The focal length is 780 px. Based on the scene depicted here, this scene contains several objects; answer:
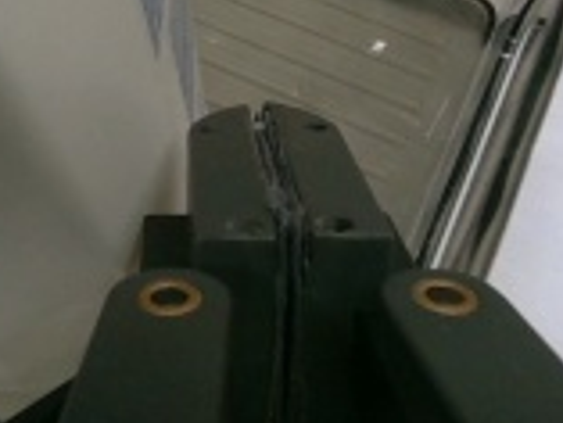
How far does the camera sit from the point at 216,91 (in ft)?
0.62

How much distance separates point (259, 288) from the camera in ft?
0.27

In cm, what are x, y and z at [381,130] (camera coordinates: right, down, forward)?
(2.3, -1.9, 18.8)

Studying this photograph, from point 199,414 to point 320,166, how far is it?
42 mm

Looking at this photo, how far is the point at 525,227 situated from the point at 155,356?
5.26 inches

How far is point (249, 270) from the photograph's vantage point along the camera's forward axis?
0.267 feet

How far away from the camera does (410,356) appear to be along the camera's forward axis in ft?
0.22

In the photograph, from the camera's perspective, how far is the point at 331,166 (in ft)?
0.31

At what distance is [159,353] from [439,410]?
0.074 ft

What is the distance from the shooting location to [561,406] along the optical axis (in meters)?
0.06

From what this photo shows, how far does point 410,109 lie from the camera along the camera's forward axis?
0.627 feet

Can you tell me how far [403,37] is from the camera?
19.8 cm

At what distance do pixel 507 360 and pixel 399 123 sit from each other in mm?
127

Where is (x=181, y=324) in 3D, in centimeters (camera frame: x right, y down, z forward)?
(-0.9, 1.0, 6.9)

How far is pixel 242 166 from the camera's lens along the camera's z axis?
9.6 centimetres

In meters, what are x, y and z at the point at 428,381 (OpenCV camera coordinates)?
(0.011, 0.013, 0.065)

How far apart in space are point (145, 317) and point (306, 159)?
0.115 ft
